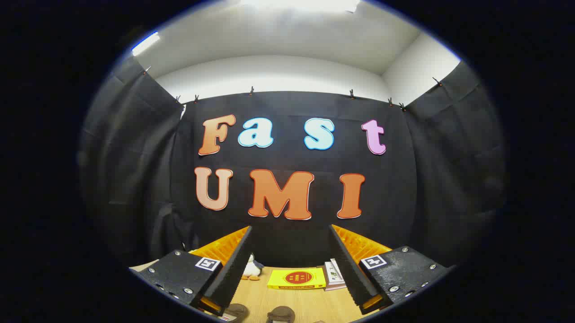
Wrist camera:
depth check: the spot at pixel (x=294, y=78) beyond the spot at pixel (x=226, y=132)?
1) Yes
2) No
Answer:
1)
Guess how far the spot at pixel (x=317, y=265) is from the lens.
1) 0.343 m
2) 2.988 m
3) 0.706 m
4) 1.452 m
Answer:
3)
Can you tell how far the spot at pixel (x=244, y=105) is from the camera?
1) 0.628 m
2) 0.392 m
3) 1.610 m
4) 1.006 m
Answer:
4)
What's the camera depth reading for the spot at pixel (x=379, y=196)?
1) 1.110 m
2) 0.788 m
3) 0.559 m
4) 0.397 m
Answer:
2)
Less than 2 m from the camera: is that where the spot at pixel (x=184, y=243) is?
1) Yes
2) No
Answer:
1)
